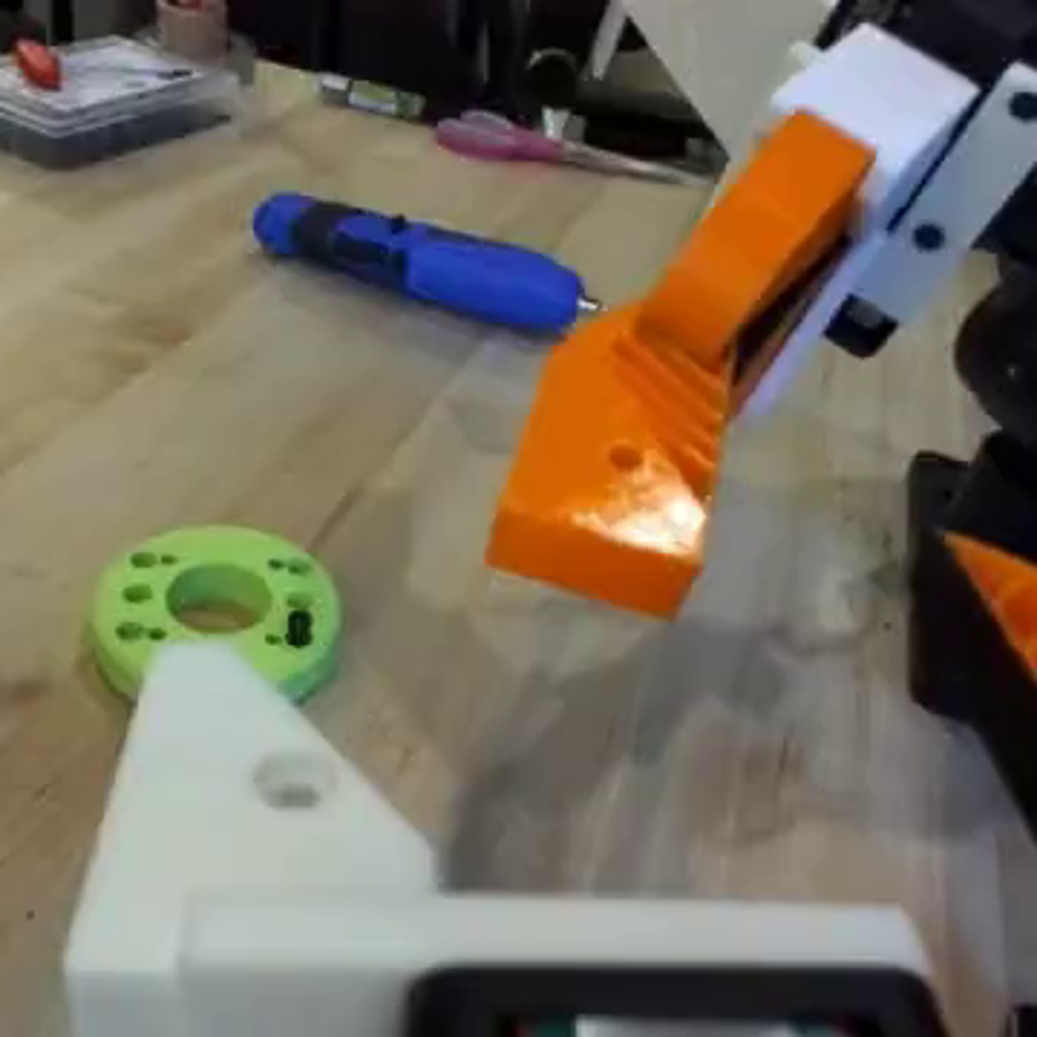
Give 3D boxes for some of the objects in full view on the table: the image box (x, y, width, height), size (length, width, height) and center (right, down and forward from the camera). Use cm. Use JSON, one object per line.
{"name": "green plastic ring", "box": [89, 527, 254, 176], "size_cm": [8.5, 7.4, 2.1], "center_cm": [-10.8, 3.8, 37.6]}

